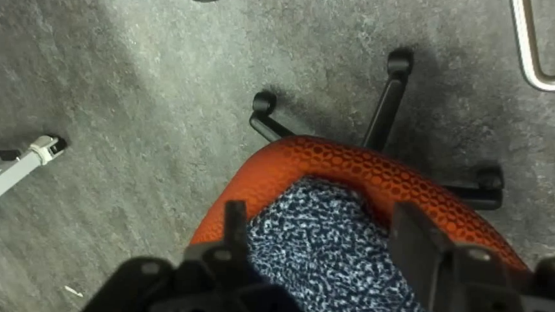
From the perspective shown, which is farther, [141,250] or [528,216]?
[141,250]

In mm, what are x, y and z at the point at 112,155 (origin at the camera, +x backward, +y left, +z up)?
(-1564, 560, 2)

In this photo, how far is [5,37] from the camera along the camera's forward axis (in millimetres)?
1431

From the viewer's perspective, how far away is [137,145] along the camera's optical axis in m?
1.500

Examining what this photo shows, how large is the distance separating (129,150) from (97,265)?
724 millimetres

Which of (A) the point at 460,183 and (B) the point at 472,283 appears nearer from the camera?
(B) the point at 472,283

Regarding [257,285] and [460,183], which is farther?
[460,183]

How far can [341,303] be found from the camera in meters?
0.631

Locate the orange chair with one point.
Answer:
(301, 159)

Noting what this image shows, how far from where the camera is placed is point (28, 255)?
2153mm

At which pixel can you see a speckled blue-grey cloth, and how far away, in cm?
[343,258], 61.7 cm

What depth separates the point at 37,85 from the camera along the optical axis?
150.3 cm

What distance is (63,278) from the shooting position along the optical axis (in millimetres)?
2141

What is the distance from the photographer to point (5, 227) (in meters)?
2.079

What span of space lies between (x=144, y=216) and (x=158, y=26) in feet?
2.425

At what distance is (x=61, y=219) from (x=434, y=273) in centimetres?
199.0

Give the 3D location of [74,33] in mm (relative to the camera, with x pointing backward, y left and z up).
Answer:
(-1336, 591, 357)

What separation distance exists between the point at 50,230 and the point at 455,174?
5.382ft

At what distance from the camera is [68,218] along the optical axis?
1.851 m
